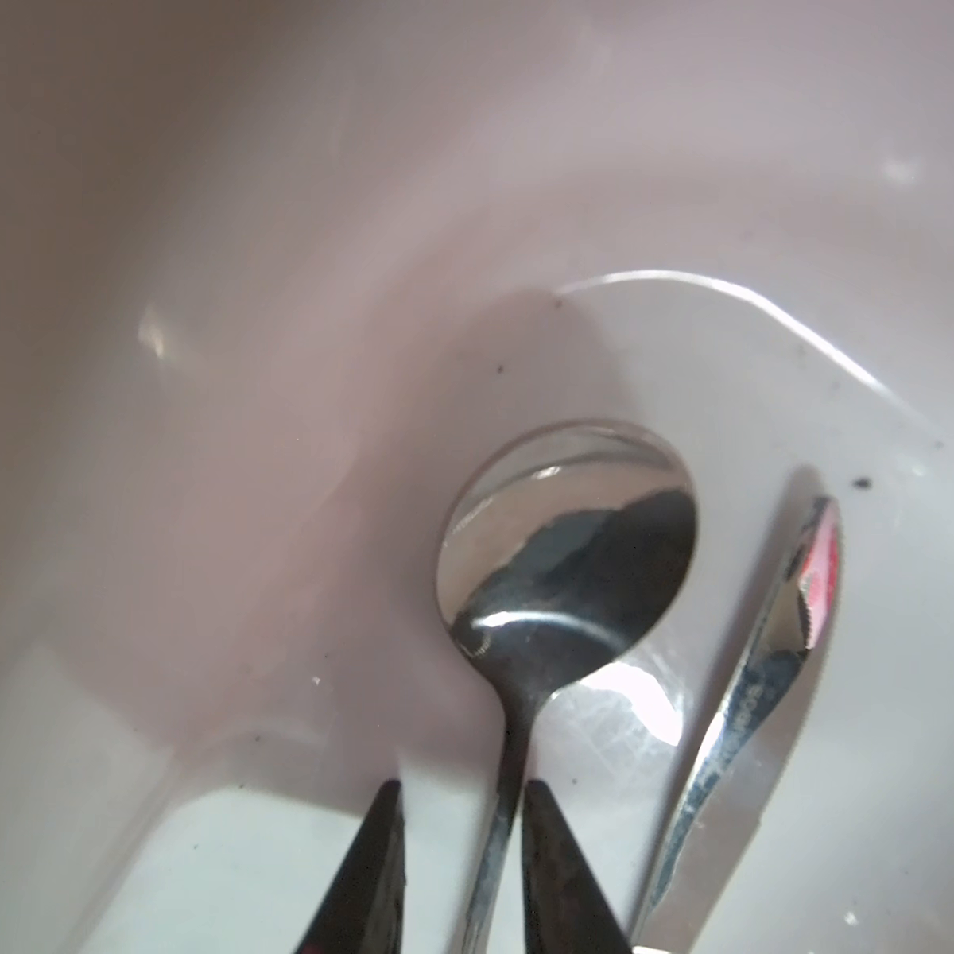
the slim silver serrated knife at (x=756, y=723) position wrt fingertips ... 52 millimeters to the right, 12 millimeters up, 6 millimeters forward
side shift to align with the spoon at (x=544, y=614) ... 13 millimeters to the right
the spoon at (x=544, y=614) depth along approach from fingertips ... 5 millimeters
